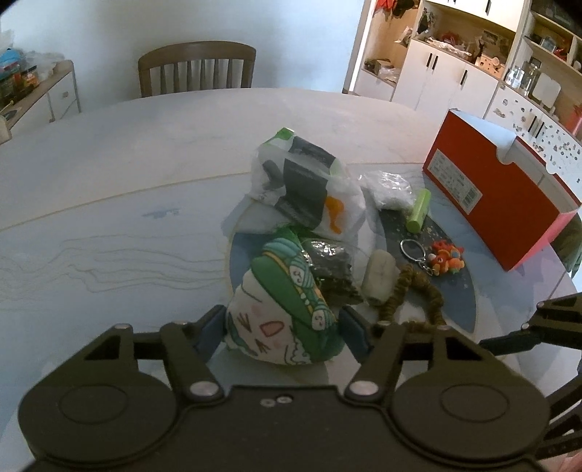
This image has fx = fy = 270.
Prompt: Figure out whether the green-and-white plush pouch seen at (282, 309) or point (116, 321) is nearer the camera.
Response: the green-and-white plush pouch seen at (282, 309)

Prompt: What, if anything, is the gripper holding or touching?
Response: A green and white plush item

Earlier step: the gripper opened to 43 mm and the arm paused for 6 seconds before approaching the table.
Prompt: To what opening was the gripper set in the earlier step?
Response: The gripper was opened to 43 mm.

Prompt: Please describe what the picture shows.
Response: A black gripper is at a plush item on a light-coloured table, with plastic packaging, a keyring, small assorted items and an open red box nearby, and a chair and cabinets in the background.

Prompt: Relative to the camera, is point (89, 248) nearer than point (443, 227)? Reply YES or NO.
Response: YES

Prompt: What's the range from the camera to point (377, 110)?
Response: roughly 46.1cm

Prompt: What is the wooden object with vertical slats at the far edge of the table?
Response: It is the backrest of a wooden chair.

